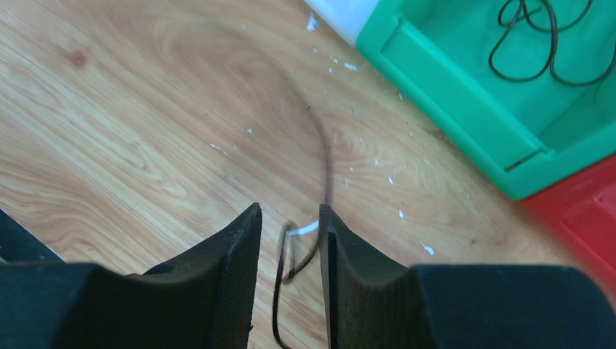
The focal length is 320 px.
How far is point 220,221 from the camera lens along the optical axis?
199 millimetres

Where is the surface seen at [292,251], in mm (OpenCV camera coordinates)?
(-9, 47, 193)

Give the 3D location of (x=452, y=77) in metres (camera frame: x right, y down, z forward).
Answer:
(0.071, -0.048, 0.155)

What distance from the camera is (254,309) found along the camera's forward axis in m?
0.190

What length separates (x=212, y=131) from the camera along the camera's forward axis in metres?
0.209

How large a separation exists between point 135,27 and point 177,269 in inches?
8.75

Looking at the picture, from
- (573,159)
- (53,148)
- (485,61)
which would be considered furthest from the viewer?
(53,148)

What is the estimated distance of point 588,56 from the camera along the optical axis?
18.7cm

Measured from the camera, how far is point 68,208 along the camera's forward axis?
210 millimetres

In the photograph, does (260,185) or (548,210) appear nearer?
(548,210)

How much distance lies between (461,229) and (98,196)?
0.766 feet

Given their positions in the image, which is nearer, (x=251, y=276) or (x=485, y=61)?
(x=251, y=276)

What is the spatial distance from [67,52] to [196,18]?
101mm

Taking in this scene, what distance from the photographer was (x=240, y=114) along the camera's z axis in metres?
0.209

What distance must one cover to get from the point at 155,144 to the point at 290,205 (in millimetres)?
101

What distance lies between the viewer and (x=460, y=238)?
7.33 inches

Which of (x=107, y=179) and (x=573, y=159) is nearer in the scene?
(x=573, y=159)

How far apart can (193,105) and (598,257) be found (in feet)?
0.781

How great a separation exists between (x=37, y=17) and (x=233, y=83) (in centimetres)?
16.7

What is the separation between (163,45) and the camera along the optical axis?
0.222 m

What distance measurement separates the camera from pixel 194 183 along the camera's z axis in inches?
8.06

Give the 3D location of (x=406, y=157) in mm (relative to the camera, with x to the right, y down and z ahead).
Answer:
(61, -11, 196)

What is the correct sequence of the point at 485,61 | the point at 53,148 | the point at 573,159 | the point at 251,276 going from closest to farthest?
the point at 251,276 → the point at 573,159 → the point at 485,61 → the point at 53,148
